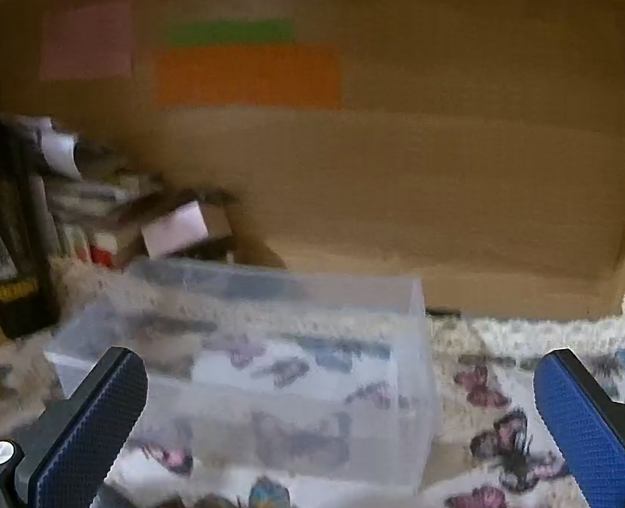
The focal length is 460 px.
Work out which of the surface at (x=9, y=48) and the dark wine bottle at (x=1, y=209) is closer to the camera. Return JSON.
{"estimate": "dark wine bottle at (x=1, y=209)"}
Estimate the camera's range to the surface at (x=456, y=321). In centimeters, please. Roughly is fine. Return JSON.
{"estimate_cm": 43}
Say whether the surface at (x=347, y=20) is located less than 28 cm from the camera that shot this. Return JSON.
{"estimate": false}
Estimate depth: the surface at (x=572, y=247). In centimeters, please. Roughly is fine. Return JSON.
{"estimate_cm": 44}
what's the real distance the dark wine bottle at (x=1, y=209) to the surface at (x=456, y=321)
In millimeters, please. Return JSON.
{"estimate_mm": 442}
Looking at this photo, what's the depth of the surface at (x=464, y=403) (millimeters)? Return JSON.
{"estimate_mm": 346}
